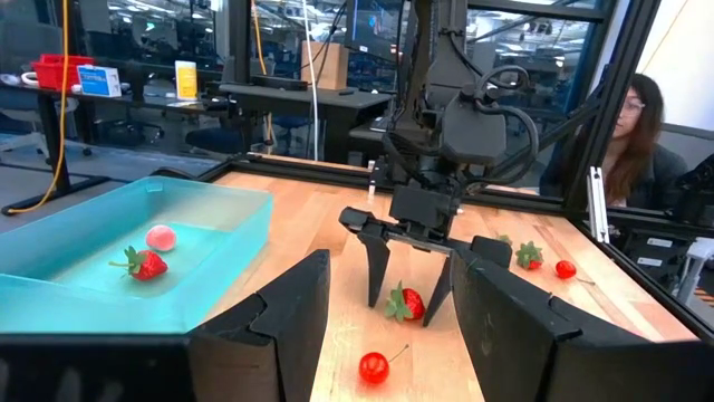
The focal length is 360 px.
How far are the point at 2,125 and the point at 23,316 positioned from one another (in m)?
4.603

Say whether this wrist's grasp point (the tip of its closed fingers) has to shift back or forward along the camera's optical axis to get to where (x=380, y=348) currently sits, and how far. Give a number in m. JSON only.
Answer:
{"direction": "forward", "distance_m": 0.230}

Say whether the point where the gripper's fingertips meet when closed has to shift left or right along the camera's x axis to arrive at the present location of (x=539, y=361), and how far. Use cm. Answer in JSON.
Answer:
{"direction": "right", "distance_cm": 2.1}

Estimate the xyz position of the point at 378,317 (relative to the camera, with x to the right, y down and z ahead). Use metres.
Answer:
(0.019, 0.119, 0.382)

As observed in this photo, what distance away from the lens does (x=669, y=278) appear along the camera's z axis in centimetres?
78.7

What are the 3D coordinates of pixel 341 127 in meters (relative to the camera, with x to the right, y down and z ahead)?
(-0.057, -0.238, 1.117)

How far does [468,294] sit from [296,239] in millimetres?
454

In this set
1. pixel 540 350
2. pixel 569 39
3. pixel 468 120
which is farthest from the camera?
pixel 569 39

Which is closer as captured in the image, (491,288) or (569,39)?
(491,288)

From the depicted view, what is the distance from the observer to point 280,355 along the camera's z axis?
6.2 cm

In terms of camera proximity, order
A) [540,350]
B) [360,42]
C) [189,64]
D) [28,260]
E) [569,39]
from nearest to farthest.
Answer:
[540,350]
[28,260]
[360,42]
[189,64]
[569,39]

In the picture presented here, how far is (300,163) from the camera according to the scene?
86.5cm

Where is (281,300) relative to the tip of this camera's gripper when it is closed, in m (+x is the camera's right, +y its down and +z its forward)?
(-0.026, 0.000, -0.037)

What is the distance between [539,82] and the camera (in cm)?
333.0

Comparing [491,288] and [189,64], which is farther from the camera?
[189,64]

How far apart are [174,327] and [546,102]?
12.411 ft

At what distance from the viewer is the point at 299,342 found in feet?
0.239

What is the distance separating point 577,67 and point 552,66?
0.701 ft

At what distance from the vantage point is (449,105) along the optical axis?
32.4 centimetres

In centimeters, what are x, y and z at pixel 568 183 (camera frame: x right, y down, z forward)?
(44.6, -4.6, 77.0)

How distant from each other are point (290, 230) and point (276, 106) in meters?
0.697

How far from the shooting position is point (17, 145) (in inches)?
130.66

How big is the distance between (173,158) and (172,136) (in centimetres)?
21.8

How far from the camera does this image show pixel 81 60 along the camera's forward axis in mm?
2184

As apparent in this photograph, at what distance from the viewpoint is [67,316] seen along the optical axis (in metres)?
0.281

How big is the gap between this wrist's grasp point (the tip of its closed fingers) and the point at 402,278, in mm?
362

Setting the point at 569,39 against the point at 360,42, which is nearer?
the point at 360,42
